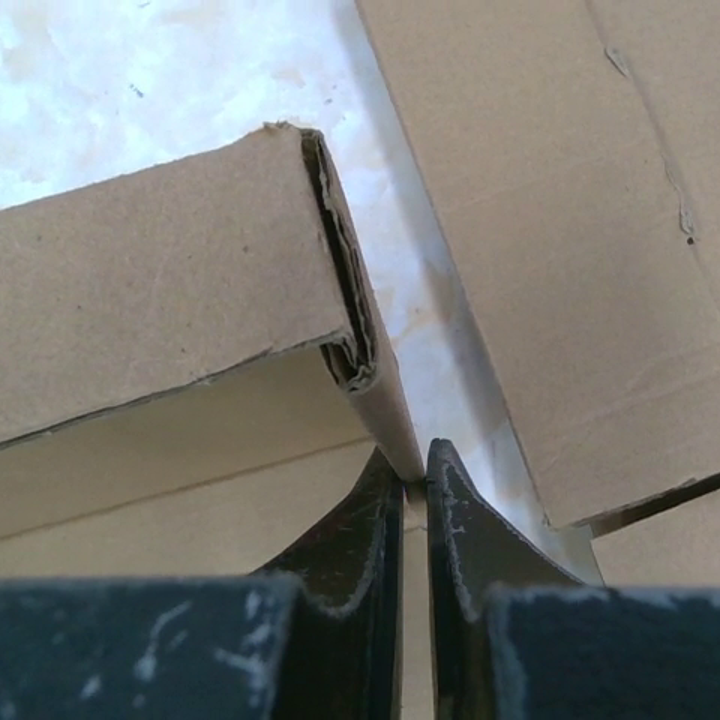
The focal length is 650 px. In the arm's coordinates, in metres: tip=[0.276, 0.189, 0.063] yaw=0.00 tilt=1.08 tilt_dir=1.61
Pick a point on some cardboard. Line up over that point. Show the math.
Cardboard: pixel (78, 351)
Going straight down, the gripper lands at: (427, 459)
Gap right in the image: about -0.043 m
Gap up in the image: about 0.009 m
Image right, in the arm's axes = (cos(yaw), sin(yaw)) = (cos(0.00), sin(0.00)) = (1.000, 0.000)
Image up, in the arm's axes = (-sin(yaw), cos(yaw)) = (0.000, 1.000)
Move = gap right * image right + gap up * image up = -0.043 * (1.000, 0.000) + 0.009 * (0.000, 1.000) = (-0.043, 0.009) m
Target = tip + move = (0.276, 0.189) + (-0.043, 0.009) = (0.233, 0.198) m
Length of the move = sqrt((-0.043)^2 + 0.009^2) = 0.044 m
Lined up already (within 0.02 m)? 0.044 >= 0.02, so no
